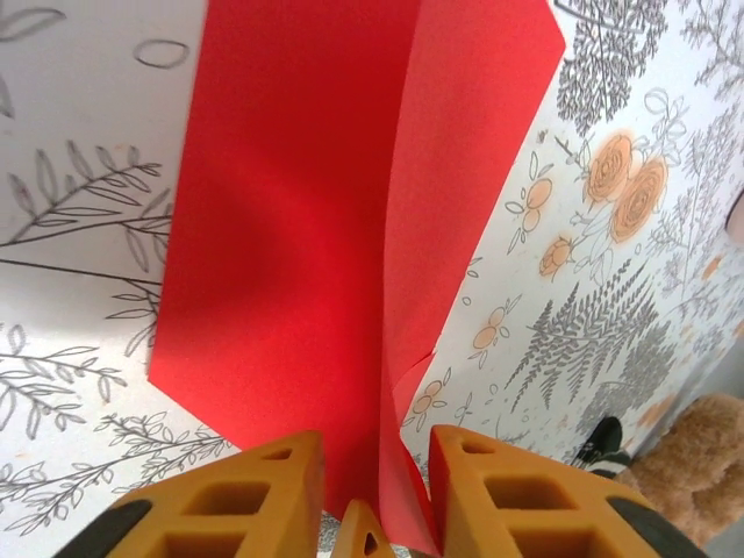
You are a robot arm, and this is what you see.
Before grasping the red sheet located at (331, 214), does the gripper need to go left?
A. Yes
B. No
A. Yes
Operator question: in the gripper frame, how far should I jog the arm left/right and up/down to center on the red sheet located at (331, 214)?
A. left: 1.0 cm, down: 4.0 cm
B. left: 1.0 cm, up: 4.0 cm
B. left: 1.0 cm, up: 4.0 cm
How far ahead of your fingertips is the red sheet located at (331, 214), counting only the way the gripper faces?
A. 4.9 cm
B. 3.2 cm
B. 3.2 cm
